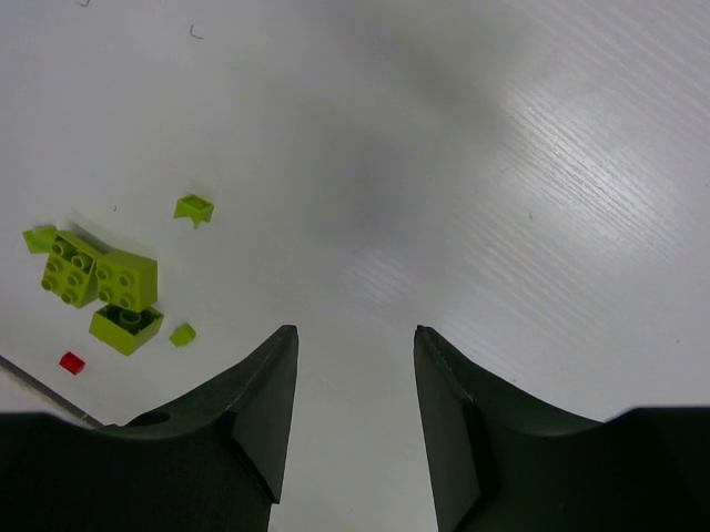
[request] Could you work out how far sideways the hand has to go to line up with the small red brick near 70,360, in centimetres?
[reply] left: 23 cm
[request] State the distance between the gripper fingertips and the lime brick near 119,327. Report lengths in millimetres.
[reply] 206 mm
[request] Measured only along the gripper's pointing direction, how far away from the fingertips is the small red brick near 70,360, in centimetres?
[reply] 9 cm
